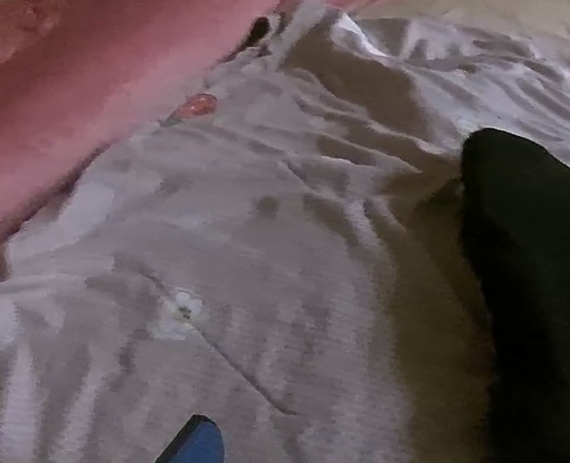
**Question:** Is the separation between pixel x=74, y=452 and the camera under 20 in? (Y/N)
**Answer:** Y

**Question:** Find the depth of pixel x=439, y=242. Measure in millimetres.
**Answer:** Maybe 269 mm.

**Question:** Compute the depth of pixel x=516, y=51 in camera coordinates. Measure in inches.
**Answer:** I'd say 22.2 in.

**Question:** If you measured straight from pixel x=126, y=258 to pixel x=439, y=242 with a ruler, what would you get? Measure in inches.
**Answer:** Somewhere around 7.4 in.

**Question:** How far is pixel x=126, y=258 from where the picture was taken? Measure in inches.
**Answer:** Looks like 11.7 in.

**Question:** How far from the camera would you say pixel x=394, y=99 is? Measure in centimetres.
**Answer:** 42.1 cm from the camera.

